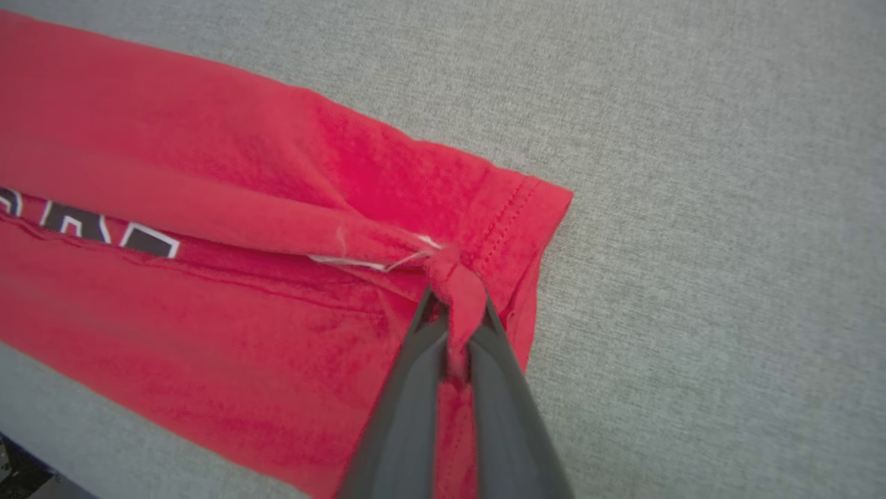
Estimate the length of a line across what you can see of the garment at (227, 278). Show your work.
Actual span: about 14.7 cm
Opposite edges: (170, 429), (301, 89)
Span in pixels = sqrt((301 - 170)^2 + (429 - 89)^2) = 364 px
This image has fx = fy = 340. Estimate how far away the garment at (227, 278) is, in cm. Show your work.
Distance from the camera = focal length * actual span / span in pixels = 340 * 14.7 / 364 = 13.7 cm
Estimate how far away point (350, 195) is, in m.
0.134
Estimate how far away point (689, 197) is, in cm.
12.9
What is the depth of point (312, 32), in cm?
16.0
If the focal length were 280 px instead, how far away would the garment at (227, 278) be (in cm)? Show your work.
Distance from the camera = focal length * actual span / span in pixels = 280 * 14.7 / 364 = 11.3 cm
